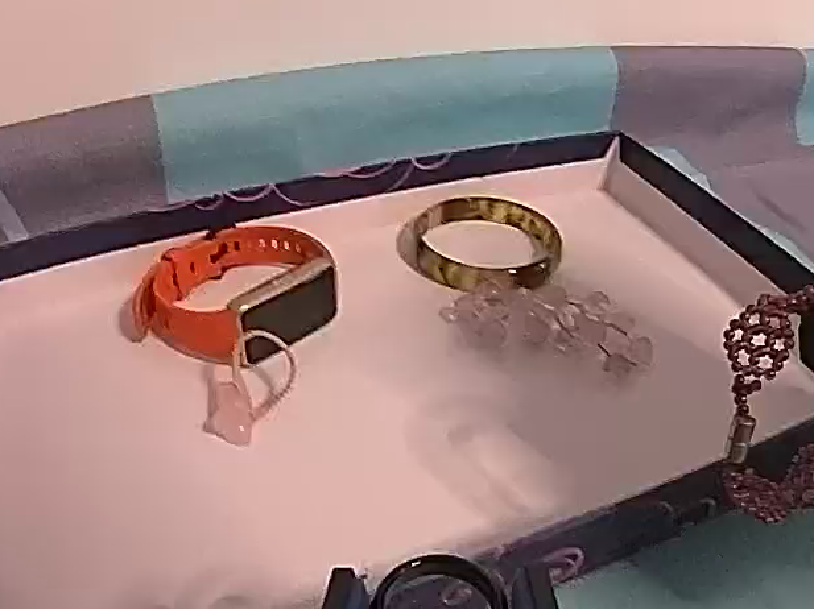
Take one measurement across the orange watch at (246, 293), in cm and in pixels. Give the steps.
Physical size: about 7.2 cm
Edges: (131, 299), (336, 289)
Size in the image = sqrt((336 - 131)^2 + (299 - 289)^2) = 205 px
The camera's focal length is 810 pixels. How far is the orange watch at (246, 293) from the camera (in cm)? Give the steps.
Depth = focal length * physical size / size in the image = 810 * 7.2 / 205 = 28.4 cm
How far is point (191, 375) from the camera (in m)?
0.26
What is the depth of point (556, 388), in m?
0.27
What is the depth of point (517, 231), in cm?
34.7
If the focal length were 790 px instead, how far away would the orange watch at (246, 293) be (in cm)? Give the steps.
Depth = focal length * physical size / size in the image = 790 * 7.2 / 205 = 27.7 cm
